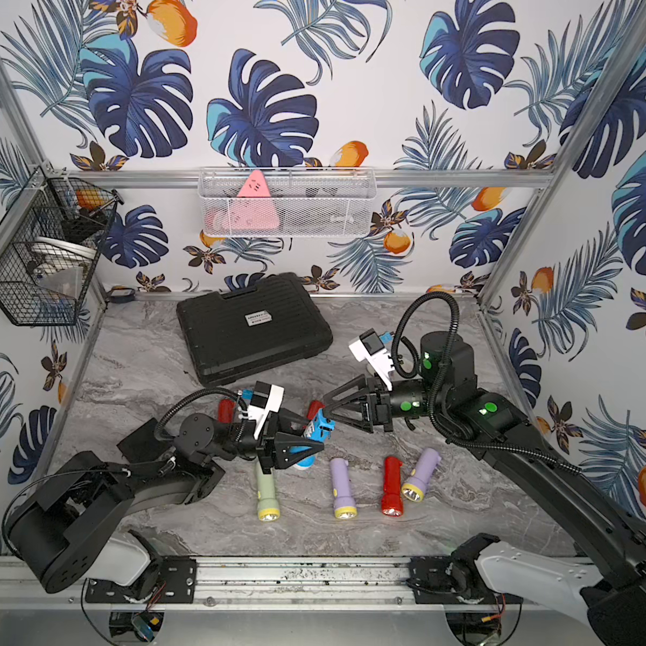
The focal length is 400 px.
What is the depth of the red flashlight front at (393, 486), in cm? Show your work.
Real size ≈ 13.0 cm
Edges: (393, 455), (393, 517)
Apparent size = 517 - 455 = 62 px
Distance from the camera = focal length · real size / apparent size = 400 · 13.0 / 62 = 83.9 cm
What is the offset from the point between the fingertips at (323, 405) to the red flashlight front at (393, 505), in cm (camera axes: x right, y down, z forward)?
16.7, 23.4, 17.6
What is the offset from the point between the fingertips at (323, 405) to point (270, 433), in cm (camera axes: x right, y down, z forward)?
-8.6, 4.2, -1.5
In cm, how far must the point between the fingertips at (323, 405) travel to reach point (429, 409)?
16.4
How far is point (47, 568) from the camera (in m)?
0.424
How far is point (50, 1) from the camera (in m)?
0.707
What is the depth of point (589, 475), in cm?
85.0
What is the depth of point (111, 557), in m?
0.554
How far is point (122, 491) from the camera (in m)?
0.469
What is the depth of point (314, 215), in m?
0.974
